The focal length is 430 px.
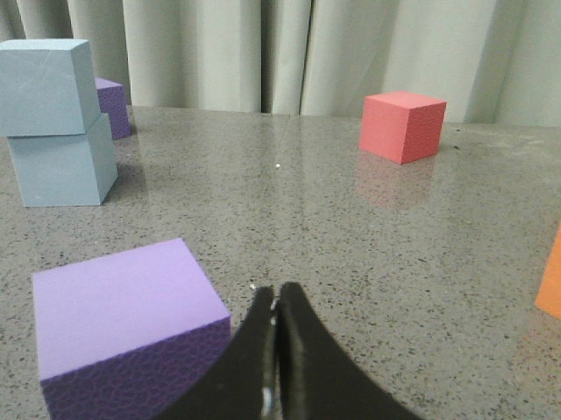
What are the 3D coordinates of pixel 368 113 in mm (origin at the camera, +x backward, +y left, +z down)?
(-474, -100, -95)

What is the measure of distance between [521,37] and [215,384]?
65.3cm

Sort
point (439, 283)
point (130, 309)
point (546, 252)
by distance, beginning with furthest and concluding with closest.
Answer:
point (546, 252), point (439, 283), point (130, 309)

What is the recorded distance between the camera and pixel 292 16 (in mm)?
568

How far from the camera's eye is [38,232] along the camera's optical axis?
0.317 m

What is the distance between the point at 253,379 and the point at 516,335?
212 millimetres

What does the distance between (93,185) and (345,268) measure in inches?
8.31

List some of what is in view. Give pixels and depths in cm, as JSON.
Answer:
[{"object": "lighter purple cube", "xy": [127, 318], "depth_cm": 15.1}]

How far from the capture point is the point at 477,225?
34.0 cm

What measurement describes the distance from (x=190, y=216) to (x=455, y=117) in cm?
43.6

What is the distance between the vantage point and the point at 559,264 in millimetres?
238

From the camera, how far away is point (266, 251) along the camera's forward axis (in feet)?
0.985

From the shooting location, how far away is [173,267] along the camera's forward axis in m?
0.179

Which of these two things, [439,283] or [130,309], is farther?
[439,283]

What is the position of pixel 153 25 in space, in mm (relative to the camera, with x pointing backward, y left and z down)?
(-611, 174, -245)

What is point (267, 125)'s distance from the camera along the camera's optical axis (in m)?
0.572

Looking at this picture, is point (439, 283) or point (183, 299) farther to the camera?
point (439, 283)

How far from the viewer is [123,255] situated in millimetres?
187
